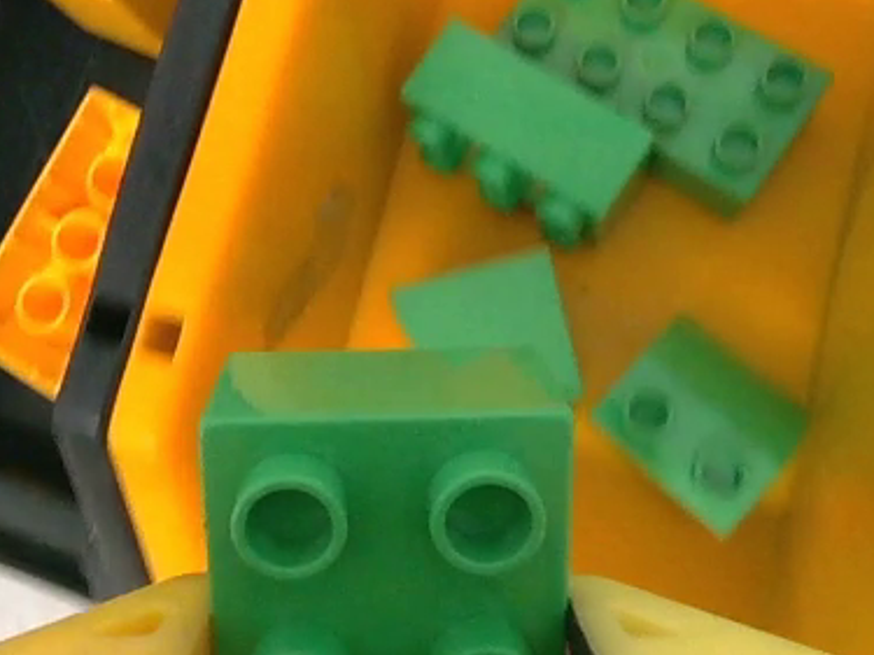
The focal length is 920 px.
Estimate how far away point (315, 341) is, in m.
0.19
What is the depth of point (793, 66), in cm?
18.0
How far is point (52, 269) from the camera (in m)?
0.21
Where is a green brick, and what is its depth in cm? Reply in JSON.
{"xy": [383, 486], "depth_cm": 7.7}
